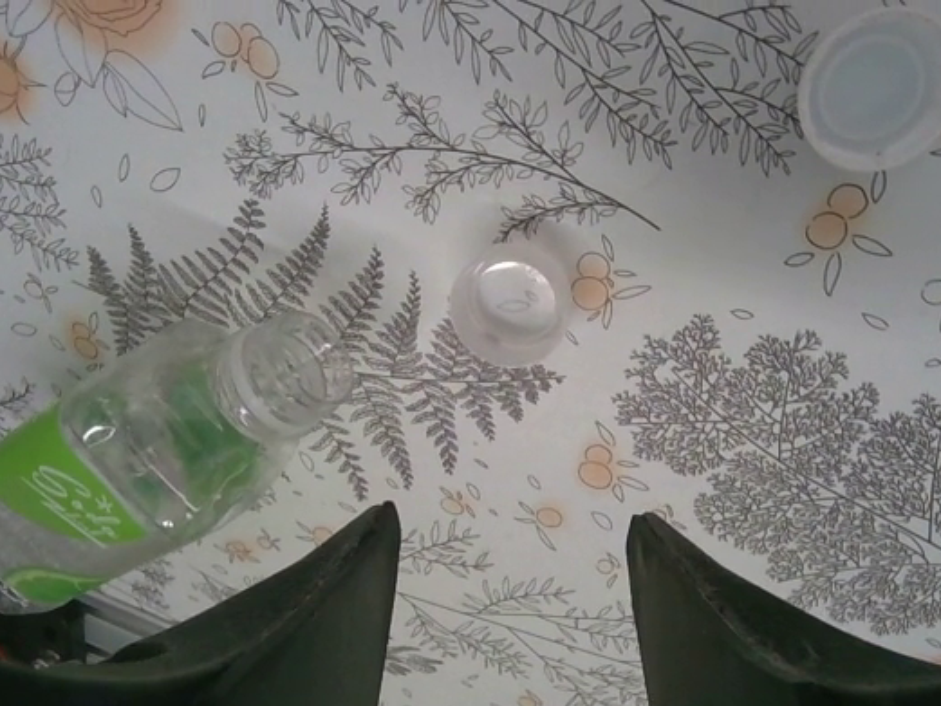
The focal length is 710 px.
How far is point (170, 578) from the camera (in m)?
0.303
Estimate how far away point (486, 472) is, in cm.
23.5
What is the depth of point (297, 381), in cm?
20.1
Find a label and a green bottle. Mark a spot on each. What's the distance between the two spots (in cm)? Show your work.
Label: pixel (37, 511), depth ~ 20.6 cm
Green bottle: pixel (138, 450), depth ~ 20.1 cm
Difference in the image plane ~ 3.8 cm
Depth difference = 20.6 - 20.1 = 0.5 cm
Total distance = sqrt(difference in the image plane**2 + depth difference**2) = sqrt(3.8**2 + 0.5**2) = 3.8 cm
